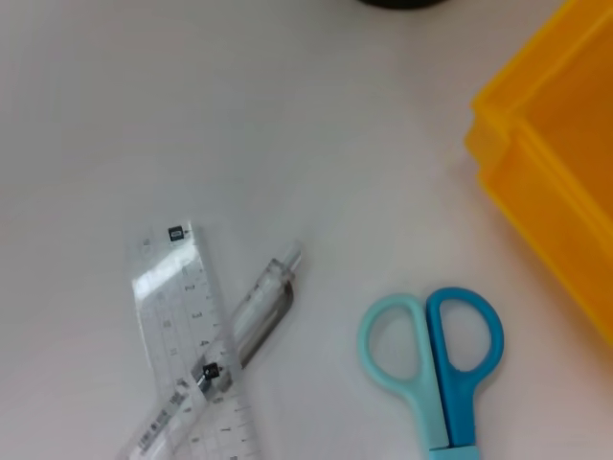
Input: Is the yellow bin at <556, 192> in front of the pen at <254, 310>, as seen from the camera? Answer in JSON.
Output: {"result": true}
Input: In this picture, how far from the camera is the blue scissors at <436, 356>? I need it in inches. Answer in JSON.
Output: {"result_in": 8.4}
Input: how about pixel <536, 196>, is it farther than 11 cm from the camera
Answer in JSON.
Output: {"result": true}
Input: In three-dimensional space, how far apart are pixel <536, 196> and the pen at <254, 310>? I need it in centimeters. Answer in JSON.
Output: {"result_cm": 10.8}
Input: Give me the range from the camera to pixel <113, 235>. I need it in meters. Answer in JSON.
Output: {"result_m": 0.229}
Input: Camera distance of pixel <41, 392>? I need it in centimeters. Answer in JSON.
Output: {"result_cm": 21.2}
